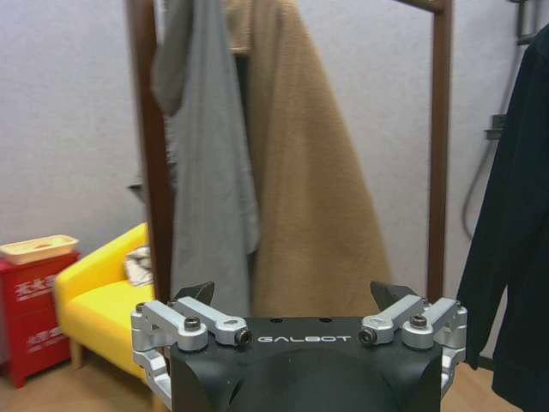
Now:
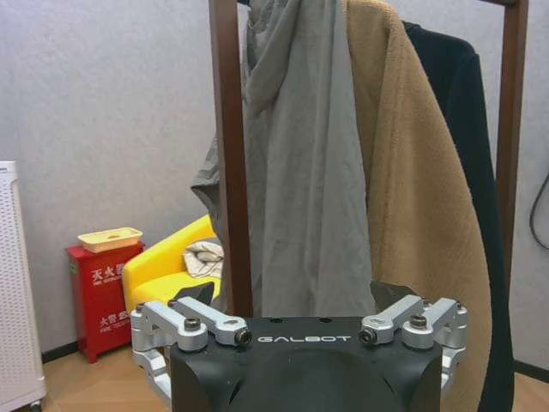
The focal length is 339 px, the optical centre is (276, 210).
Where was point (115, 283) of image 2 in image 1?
[44, 297]
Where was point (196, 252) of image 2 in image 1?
[138, 259]
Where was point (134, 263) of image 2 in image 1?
[67, 273]
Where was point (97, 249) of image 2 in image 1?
[22, 260]
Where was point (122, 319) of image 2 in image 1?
[54, 336]
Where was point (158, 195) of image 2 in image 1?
[95, 199]
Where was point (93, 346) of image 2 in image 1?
[20, 368]
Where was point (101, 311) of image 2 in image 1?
[29, 328]
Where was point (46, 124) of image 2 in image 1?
out of view
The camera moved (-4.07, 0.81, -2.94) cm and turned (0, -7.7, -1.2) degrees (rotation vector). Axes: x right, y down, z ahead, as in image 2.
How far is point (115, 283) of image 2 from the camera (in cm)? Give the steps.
In image 1: (44, 297)
Lens distortion: small
With the camera's turn undone = (44, 297) rotated by (0, 7.7, 1.2) degrees = (104, 286)
Shift in x = 104 - 115 = -11 px
Pixels from centre = 104 - 276 = -172 px
Depth = (focal length * move right - pixels from centre * move ahead) / shift = (339 * (-4.07) - (-172) * (-2.94)) / (-11) = (-1379.73 - 505.68) / (-11) = -1885.41 / (-11) = 171.4 cm
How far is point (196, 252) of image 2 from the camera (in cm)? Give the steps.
In image 1: (138, 259)
Lens distortion: small
With the camera's turn undone = (138, 259) rotated by (0, 7.7, 1.2) degrees = (188, 255)
Shift in x = 188 - 196 = -8 px, too small to triangulate
Depth ≈ 184.4 cm
